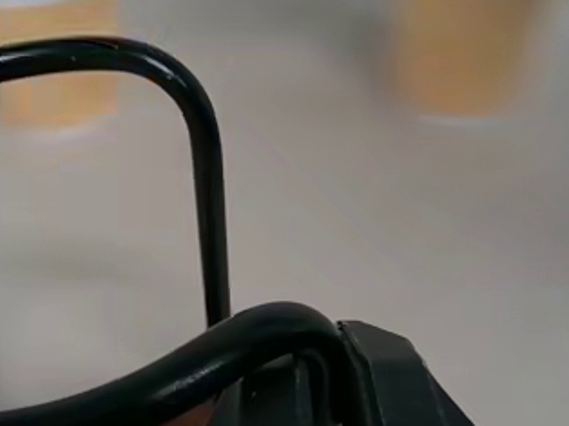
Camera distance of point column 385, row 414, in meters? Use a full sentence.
The distance from the camera to point column 385, row 414 is 0.072 meters.
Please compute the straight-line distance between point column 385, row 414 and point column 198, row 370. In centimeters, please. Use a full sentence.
The straight-line distance between point column 385, row 414 and point column 198, row 370 is 1.9 centimeters.
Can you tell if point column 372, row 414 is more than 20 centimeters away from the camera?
No.
